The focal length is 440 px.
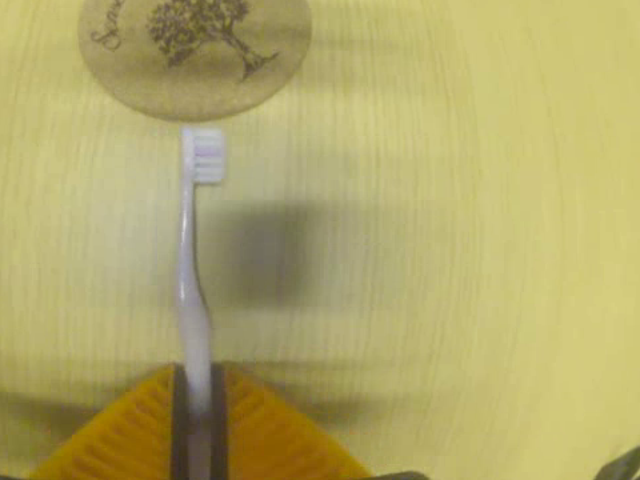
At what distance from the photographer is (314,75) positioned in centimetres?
16.1

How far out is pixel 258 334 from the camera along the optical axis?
148mm

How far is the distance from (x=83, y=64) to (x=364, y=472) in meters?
0.176

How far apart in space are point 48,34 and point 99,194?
81 mm

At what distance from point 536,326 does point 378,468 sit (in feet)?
0.312

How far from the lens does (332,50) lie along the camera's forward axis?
165 millimetres

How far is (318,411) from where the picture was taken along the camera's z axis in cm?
15.3

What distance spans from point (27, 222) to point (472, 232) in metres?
0.169

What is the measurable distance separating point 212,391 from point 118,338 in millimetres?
41

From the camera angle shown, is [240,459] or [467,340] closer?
[240,459]

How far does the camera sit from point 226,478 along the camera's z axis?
0.279 feet

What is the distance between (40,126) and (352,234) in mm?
122

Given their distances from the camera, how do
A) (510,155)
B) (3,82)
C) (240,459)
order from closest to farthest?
(240,459)
(3,82)
(510,155)

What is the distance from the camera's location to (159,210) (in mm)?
141

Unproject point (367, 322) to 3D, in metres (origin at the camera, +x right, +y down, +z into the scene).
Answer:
(0.018, 0.033, 0.158)

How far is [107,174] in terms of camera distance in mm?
136

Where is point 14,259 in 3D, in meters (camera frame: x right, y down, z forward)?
(-0.106, 0.008, 0.127)

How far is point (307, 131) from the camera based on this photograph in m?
0.158

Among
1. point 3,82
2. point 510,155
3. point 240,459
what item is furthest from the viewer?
point 510,155

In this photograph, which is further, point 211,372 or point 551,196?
point 551,196

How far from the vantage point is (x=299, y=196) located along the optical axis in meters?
0.155

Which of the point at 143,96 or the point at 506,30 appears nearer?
the point at 143,96

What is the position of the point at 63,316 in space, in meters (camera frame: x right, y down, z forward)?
(-0.087, 0.031, 0.131)
